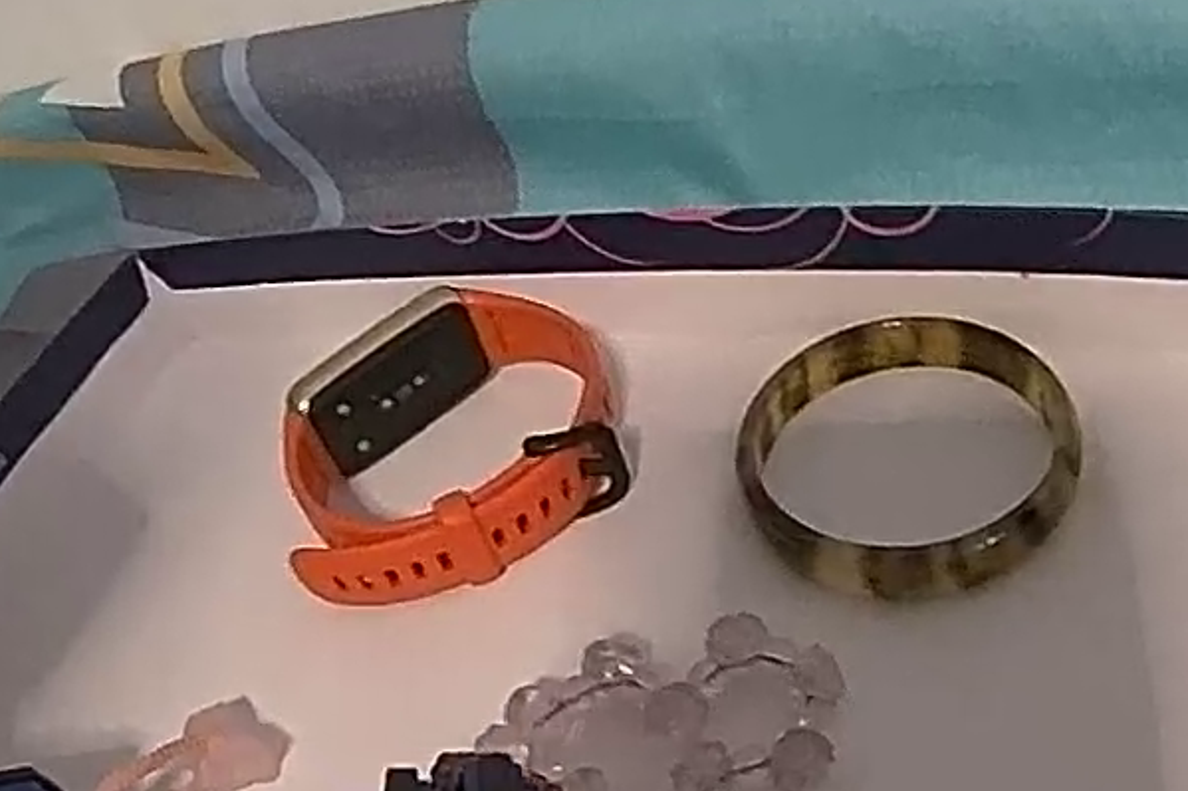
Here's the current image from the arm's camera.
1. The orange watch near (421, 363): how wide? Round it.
Best guess: 0.07 metres.
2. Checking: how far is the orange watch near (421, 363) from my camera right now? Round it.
Maybe 0.25 metres.
